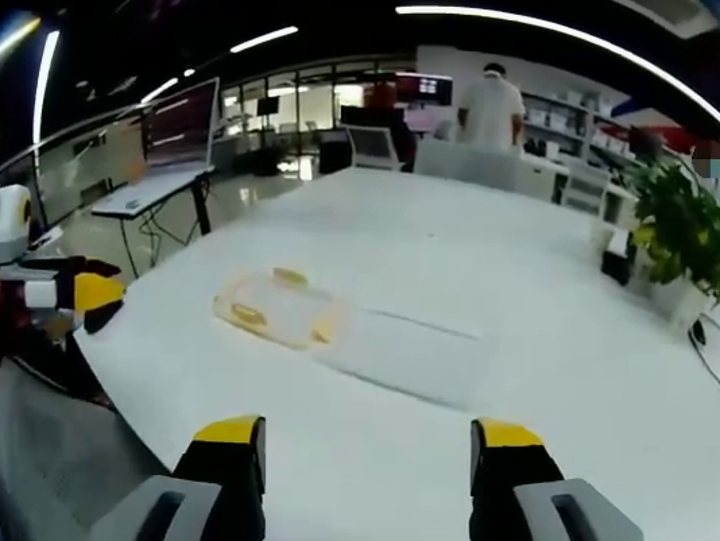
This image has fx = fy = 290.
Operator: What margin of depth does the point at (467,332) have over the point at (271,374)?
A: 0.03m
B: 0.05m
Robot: B: 0.05m
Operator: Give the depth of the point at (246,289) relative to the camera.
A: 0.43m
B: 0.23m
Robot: A: 0.43m
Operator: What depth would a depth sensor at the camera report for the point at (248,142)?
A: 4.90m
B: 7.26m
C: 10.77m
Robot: A: 4.90m
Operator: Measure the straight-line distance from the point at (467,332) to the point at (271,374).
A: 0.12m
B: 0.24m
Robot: B: 0.24m
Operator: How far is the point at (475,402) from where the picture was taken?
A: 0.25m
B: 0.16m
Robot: A: 0.25m
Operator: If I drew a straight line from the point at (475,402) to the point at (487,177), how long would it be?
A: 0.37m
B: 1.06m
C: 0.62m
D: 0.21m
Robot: B: 1.06m
